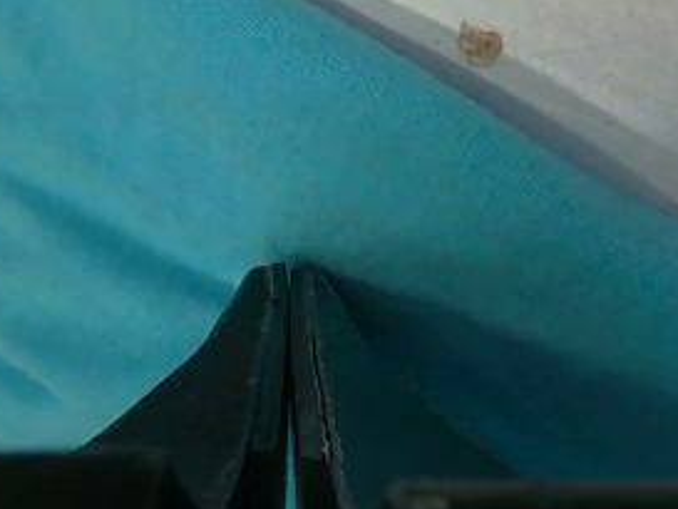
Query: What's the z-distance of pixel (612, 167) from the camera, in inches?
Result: 4.4 in
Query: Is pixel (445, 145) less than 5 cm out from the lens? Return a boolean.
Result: false
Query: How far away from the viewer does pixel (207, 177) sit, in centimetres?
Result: 14.9 cm
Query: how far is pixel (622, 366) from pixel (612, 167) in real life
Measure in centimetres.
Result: 2.3 cm
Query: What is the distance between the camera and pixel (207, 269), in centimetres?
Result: 15.7 cm
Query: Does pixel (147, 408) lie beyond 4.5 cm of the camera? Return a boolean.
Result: true
